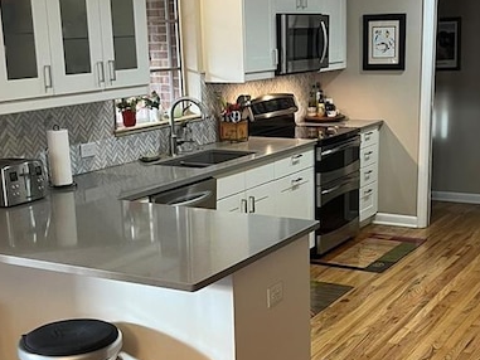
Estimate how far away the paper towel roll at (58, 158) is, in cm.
392.6
